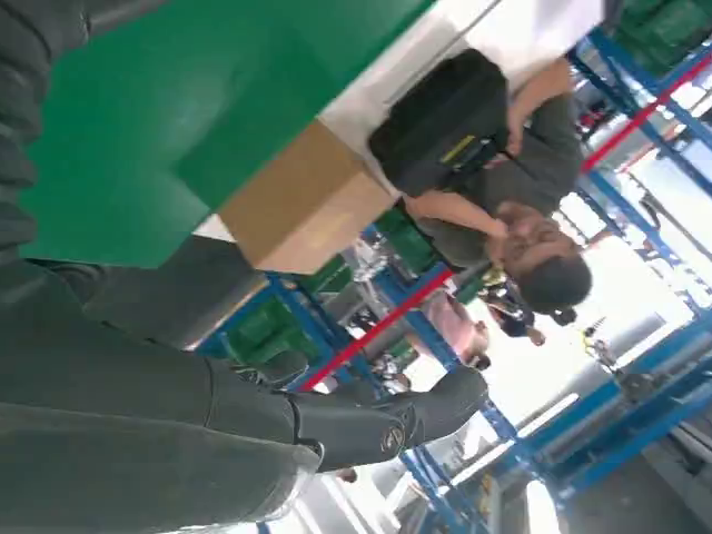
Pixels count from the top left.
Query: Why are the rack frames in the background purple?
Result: The rack frames in the background are blue, not purple.
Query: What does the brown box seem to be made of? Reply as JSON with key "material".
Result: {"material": "cardboard"}
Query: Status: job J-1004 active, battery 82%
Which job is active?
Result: The active job is J-1004.
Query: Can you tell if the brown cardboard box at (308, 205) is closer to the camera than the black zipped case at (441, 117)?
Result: yes
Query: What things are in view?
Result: Box, black case, green surface, people, blue racks, gripper
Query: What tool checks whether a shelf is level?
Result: A spirit level
